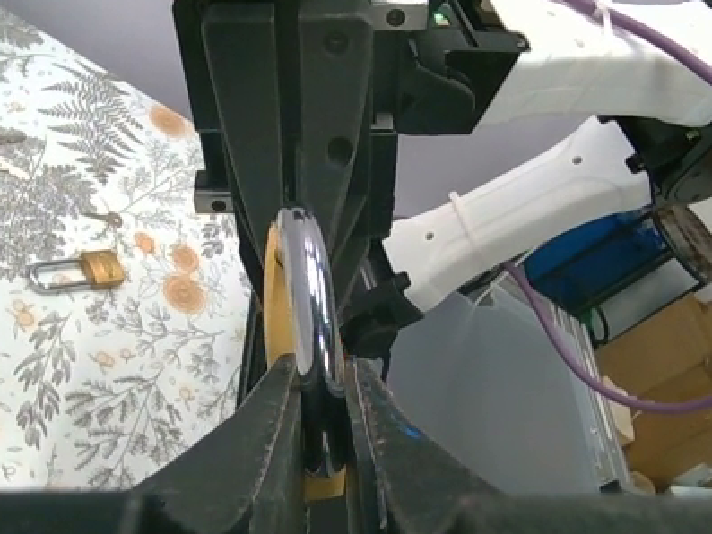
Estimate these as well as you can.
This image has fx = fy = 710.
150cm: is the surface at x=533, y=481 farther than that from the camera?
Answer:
no
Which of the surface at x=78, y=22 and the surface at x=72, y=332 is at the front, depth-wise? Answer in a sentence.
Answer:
The surface at x=72, y=332 is closer to the camera.
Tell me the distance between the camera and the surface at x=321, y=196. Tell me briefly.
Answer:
Roughly 22.2cm from the viewpoint.
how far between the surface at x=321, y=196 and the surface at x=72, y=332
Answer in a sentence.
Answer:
It comes to 35.0cm.
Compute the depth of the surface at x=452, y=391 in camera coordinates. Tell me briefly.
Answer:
77.8cm from the camera.
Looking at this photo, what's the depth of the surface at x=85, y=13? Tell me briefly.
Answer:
69.6cm, roughly.
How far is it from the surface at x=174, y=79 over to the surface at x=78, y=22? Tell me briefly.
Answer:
approx 10.9cm
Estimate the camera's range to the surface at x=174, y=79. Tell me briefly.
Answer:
Roughly 74.9cm.
